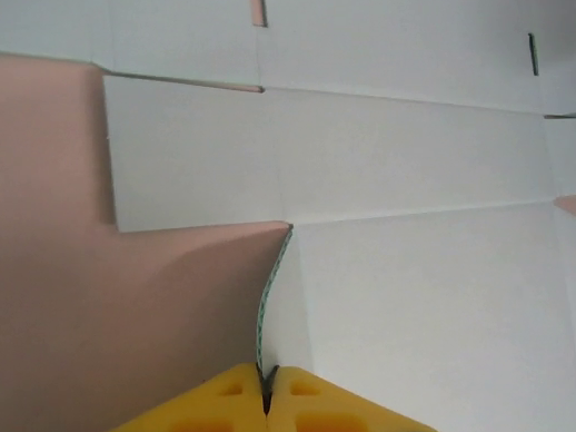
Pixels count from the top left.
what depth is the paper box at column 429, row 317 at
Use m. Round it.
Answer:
0.15
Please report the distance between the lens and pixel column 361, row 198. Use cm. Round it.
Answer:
14
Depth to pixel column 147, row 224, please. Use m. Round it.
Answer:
0.10
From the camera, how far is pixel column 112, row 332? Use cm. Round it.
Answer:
9
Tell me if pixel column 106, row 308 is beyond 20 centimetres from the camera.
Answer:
No.
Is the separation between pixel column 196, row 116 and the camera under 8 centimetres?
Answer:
No.
